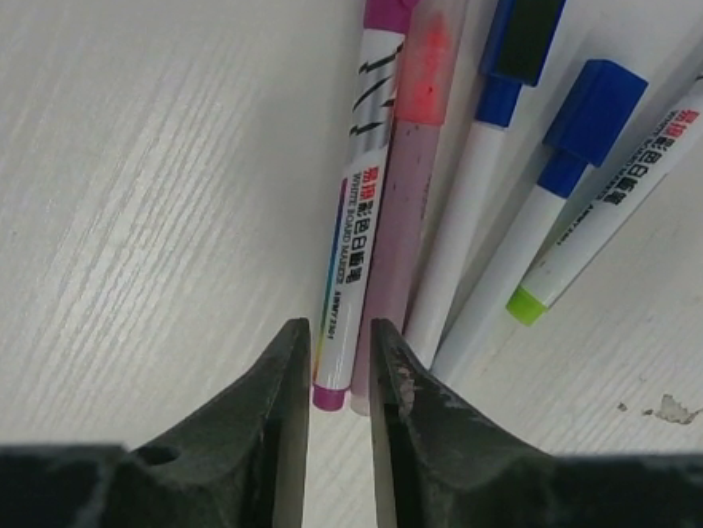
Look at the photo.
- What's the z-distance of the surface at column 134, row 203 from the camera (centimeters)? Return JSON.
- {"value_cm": 15.7}
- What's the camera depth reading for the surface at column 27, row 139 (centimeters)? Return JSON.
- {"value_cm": 15.0}
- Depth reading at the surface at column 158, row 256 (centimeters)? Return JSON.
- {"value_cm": 16.2}
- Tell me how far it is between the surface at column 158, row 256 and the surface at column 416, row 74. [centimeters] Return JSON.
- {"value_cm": 8.0}
